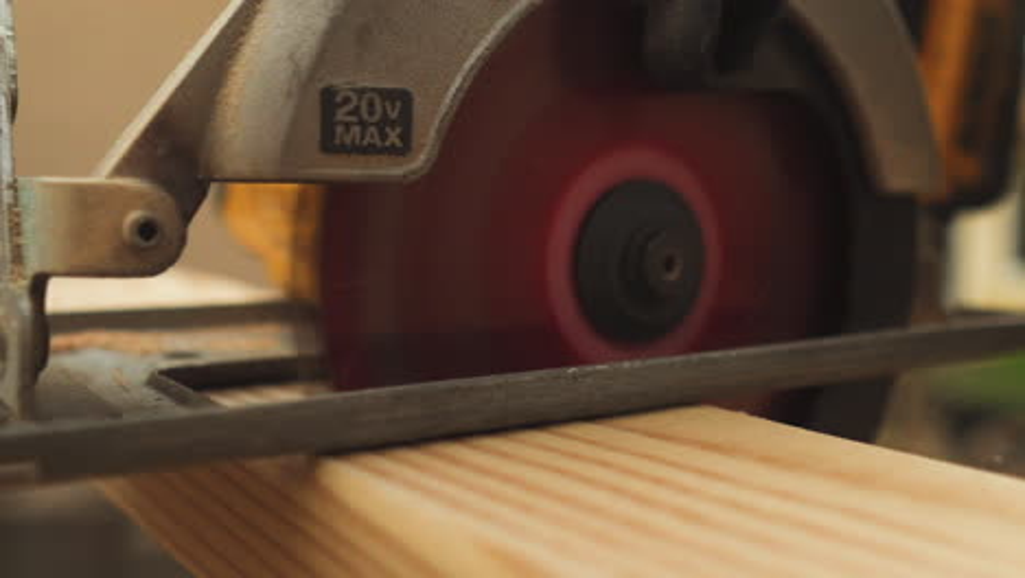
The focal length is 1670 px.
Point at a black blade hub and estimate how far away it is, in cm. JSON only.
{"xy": [640, 261], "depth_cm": 41.5}
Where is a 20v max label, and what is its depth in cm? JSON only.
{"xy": [366, 121], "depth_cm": 36.5}
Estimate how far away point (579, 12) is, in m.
0.42
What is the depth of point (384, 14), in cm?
36.4
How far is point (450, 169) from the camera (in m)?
0.41
